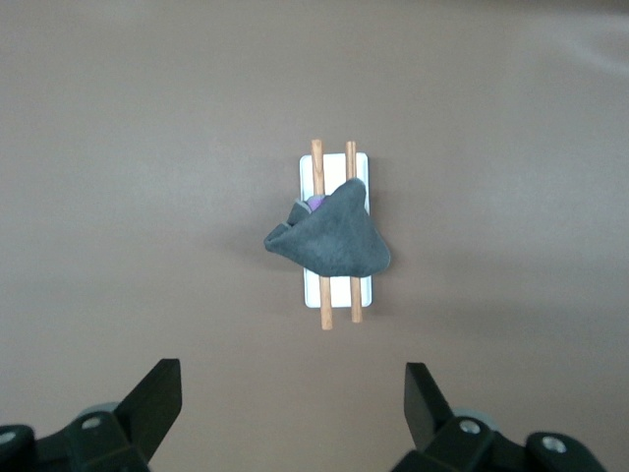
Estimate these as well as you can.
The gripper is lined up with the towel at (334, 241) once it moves 31 millimeters to the right and 33 millimeters up.
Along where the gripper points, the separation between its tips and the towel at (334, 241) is 314 millimeters.
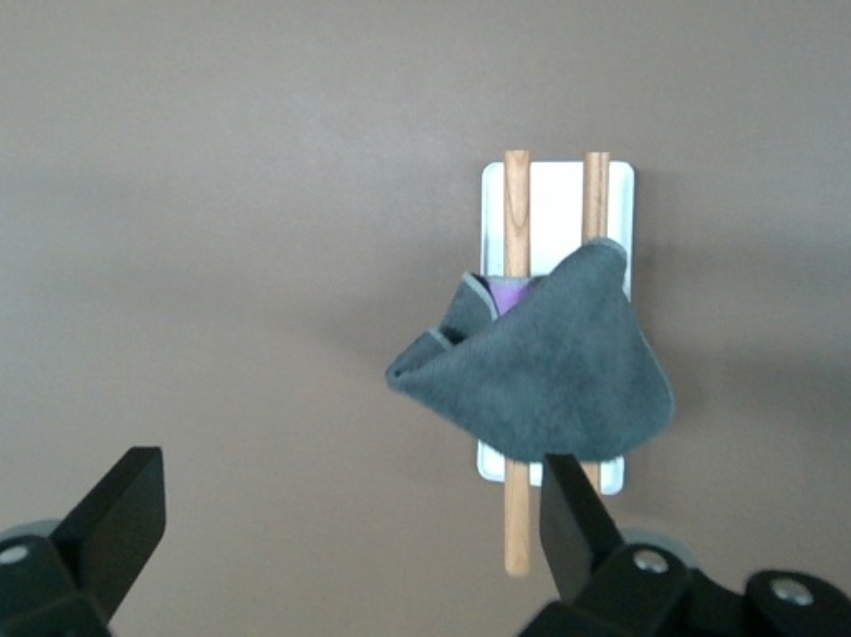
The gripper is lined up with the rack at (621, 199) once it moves 169 millimeters to the right and 70 millimeters up.
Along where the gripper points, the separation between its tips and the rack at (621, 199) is 293 millimeters.
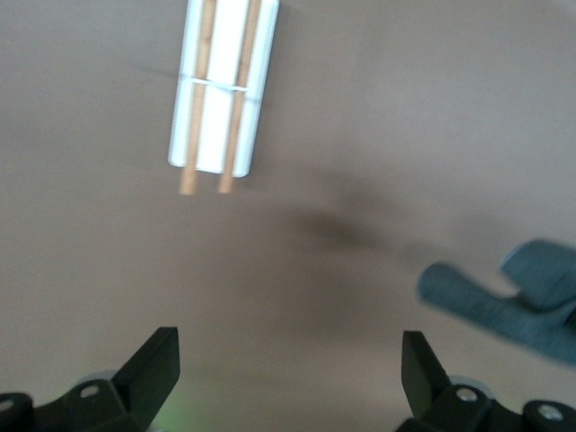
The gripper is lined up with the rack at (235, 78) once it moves 80 millimeters to the left and 185 millimeters up.
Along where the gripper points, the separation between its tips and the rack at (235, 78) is 279 millimeters.
